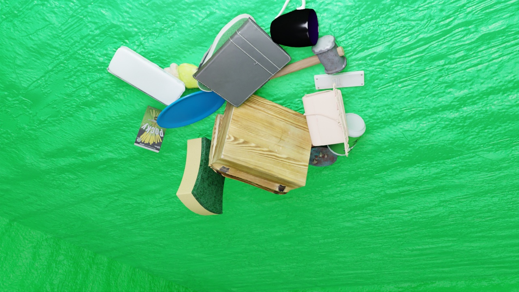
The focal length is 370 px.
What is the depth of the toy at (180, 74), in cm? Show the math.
Opposite edges: (163, 69), (197, 68)
Actual size parallel to the image plane ~ 9.8 cm
Size in the image = sqrt((197 - 163)**2 + (69 - 68)**2) = 34 px
Depth = focal length * actual size / size in the image = 370 * 9.8 / 34 = 106.6 cm
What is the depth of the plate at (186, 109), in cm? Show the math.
Opposite edges: (157, 124), (219, 96)
Actual size parallel to the image plane ~ 20.7 cm
Size in the image = sqrt((219 - 157)**2 + (124 - 96)**2) = 68 px
Depth = focal length * actual size / size in the image = 370 * 20.7 / 68 = 112.6 cm
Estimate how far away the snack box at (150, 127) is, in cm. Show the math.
Opposite edges: (159, 109), (145, 148)
Actual size parallel to the image plane ~ 13.7 cm
Size in the image = sqrt((159 - 145)**2 + (148 - 109)**2) = 41 px
Depth = focal length * actual size / size in the image = 370 * 13.7 / 41 = 123.6 cm
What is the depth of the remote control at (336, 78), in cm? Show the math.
Opposite edges: (314, 82), (364, 78)
Actual size parallel to the image plane ~ 14.1 cm
Size in the image = sqrt((364 - 314)**2 + (82 - 78)**2) = 50 px
Depth = focal length * actual size / size in the image = 370 * 14.1 / 50 = 104.3 cm
